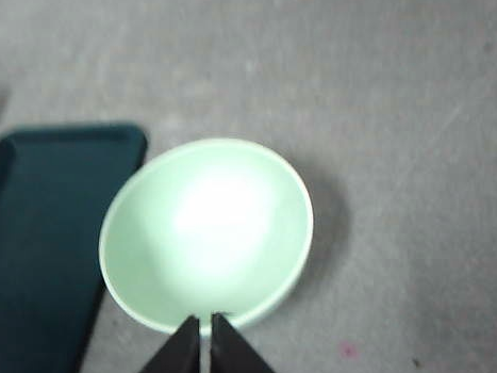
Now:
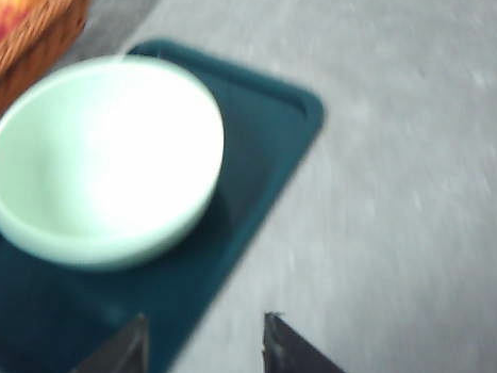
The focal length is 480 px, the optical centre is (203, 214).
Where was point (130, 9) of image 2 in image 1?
out of view
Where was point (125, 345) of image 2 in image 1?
on the gripper
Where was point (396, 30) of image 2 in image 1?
[183, 54]
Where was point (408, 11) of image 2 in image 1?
[188, 37]
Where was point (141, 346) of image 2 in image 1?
on the gripper
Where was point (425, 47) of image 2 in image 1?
[206, 58]
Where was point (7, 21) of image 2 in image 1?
out of view
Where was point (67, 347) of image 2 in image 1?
out of view
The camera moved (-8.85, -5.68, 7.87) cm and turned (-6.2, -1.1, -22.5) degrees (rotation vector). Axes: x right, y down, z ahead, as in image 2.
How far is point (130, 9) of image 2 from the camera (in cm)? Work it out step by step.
Match in image 1: out of view, so can't triangulate
Depth ~ 41.6 cm
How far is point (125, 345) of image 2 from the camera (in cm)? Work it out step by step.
Match in image 1: it moves with the camera, so can't triangulate
Depth ~ 10.6 cm
